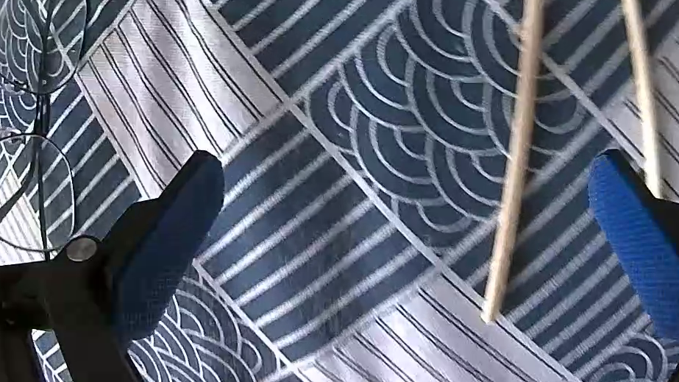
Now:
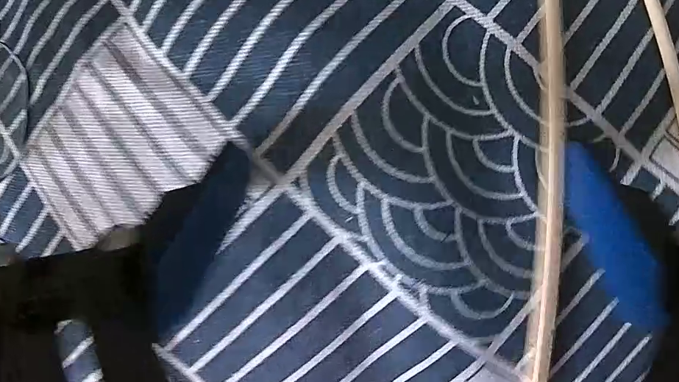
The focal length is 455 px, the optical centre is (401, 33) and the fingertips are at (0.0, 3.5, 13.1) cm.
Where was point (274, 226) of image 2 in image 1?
[277, 139]
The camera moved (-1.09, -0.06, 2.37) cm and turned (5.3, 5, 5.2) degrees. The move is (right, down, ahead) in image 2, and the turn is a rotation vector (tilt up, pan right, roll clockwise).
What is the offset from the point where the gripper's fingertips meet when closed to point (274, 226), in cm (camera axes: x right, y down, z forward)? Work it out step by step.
Same point in image 1: (277, 139)
Lens distortion: too large to triangulate
Depth by eye ≈ 9.3 cm
Right of the camera ≈ -2.9 cm
Down from the camera ≈ 4.3 cm
From the fingertips = (right, down, depth) - fingertips = (-2.9, 4.3, 9.3) - (0.0, 3.5, 13.1) = (-2.9, 0.8, -3.8) cm
Would closing now pinch that exact spot? maybe
